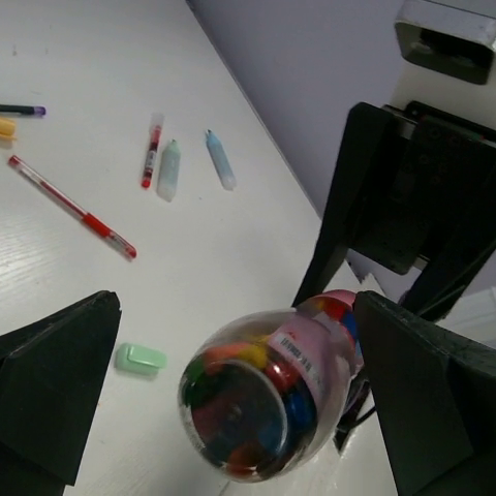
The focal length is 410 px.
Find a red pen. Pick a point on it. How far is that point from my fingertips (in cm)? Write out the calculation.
Where the fingertips would meet: pixel (234, 298), depth ≈ 14.9 cm
Red pen: pixel (19, 165), depth ≈ 37.8 cm
Ahead = object depth − fingertip depth = 37.8 − 14.9 = 22.9 cm
Right of the fingertips ≈ -21.2 cm
Down from the fingertips ≈ -9.9 cm
Total distance = √(ahead² + right² + down²) = √(22.9² + (-21.2)² + (-9.9)²) = 32.7 cm
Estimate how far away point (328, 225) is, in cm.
21.5
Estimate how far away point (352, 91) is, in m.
0.76
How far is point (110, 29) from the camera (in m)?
0.58
